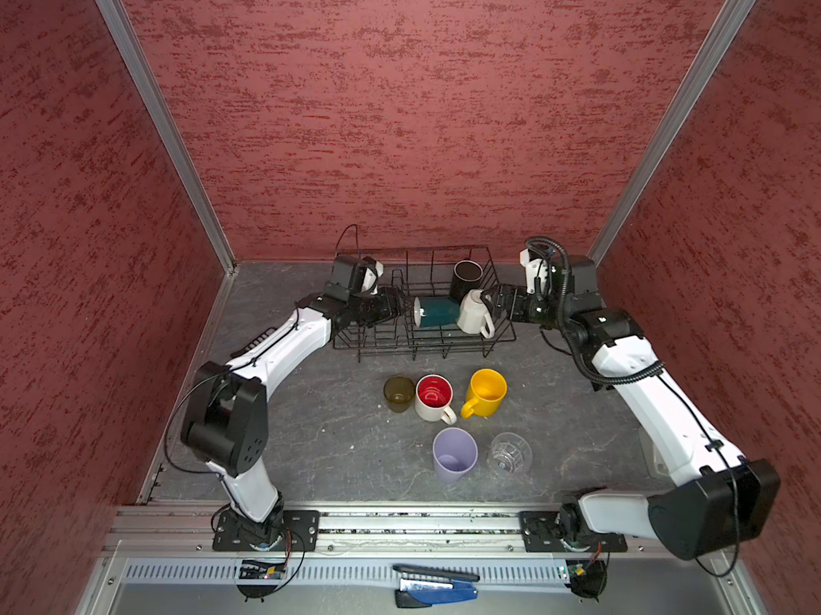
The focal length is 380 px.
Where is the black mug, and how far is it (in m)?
(464, 272), 1.053 m
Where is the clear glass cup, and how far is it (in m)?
(510, 454), 0.849 m
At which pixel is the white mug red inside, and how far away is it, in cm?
(433, 394), 93.5 cm
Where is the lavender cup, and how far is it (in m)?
(455, 451), 0.775 m
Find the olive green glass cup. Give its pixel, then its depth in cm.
(397, 390), 87.8 cm
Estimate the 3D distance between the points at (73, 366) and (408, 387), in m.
0.641
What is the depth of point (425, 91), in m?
0.852
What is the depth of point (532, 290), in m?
0.699
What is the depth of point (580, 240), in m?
1.207
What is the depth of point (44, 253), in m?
0.607
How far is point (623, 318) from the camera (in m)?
0.545
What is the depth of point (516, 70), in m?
0.820
